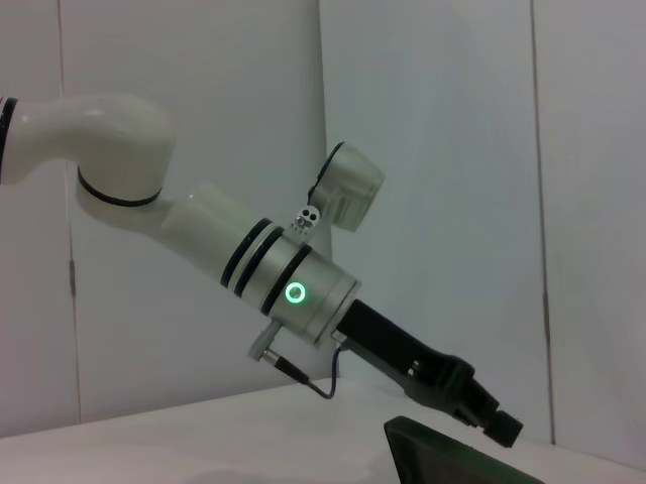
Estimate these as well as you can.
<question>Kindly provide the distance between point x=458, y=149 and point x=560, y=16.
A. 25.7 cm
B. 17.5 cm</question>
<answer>B. 17.5 cm</answer>
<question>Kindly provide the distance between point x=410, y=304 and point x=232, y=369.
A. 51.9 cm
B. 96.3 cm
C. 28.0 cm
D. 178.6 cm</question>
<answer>C. 28.0 cm</answer>
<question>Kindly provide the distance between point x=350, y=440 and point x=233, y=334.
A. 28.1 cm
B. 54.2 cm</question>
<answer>A. 28.1 cm</answer>
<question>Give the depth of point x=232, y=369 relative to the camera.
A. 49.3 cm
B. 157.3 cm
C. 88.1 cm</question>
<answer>C. 88.1 cm</answer>
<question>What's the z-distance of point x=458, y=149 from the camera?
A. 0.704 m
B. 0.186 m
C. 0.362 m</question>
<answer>A. 0.704 m</answer>
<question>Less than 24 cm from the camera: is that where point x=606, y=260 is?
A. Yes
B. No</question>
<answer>B. No</answer>
